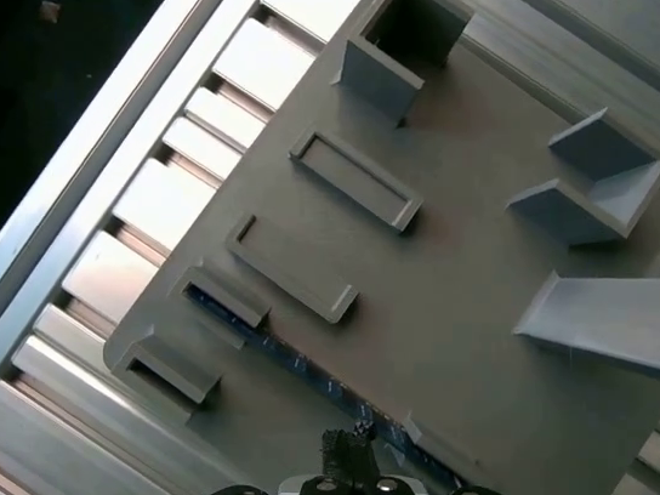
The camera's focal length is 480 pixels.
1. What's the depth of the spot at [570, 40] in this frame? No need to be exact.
Roughly 23 cm from the viewpoint.
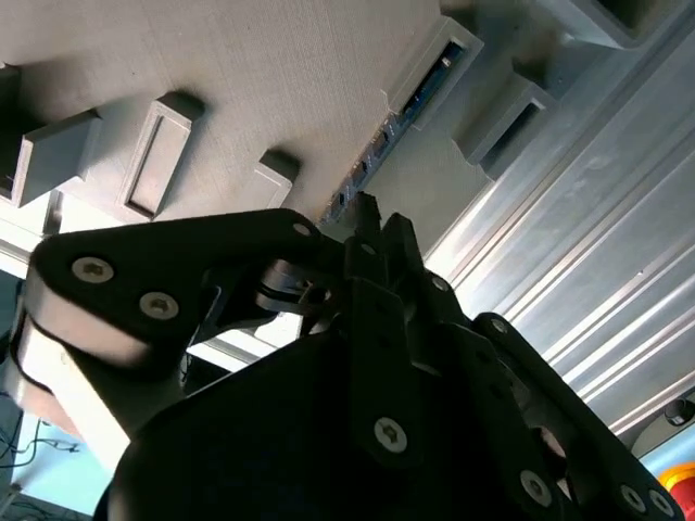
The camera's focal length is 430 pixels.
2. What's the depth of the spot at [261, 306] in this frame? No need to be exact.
Roughly 11 cm from the viewpoint.
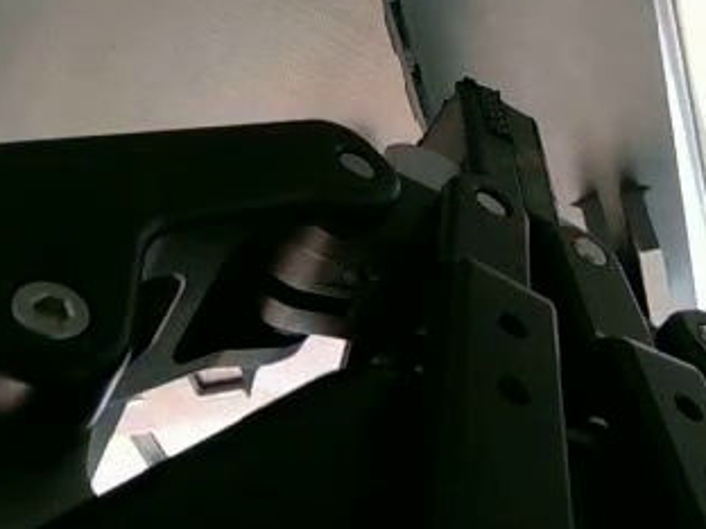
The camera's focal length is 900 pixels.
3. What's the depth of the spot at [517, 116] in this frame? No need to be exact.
Roughly 16 cm from the viewpoint.
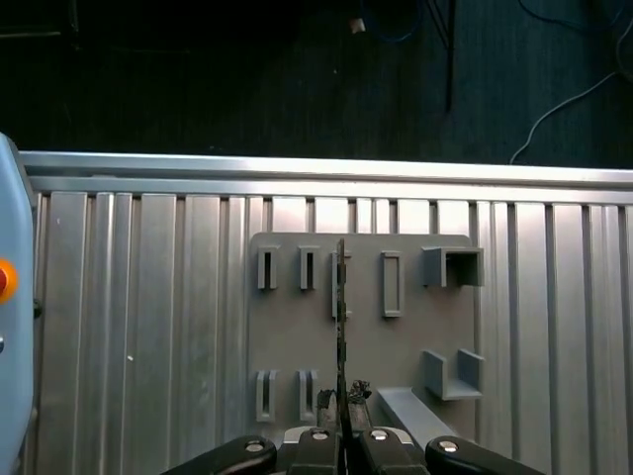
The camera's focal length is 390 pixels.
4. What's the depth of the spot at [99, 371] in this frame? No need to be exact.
Roughly 34 cm from the viewpoint.
